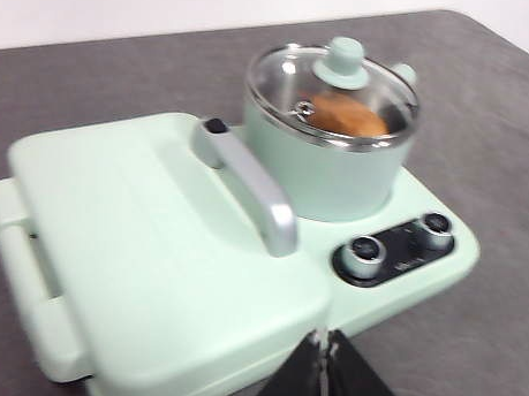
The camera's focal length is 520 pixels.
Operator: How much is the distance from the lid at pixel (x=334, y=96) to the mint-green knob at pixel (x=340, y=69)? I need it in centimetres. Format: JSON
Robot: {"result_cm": 3.0}
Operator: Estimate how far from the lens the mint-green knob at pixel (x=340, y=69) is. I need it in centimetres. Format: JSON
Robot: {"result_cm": 44.3}
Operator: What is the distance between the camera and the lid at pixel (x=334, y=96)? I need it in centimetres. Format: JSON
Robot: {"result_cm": 46.8}
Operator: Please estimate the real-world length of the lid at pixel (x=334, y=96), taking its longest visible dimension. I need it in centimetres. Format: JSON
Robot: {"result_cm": 15.6}
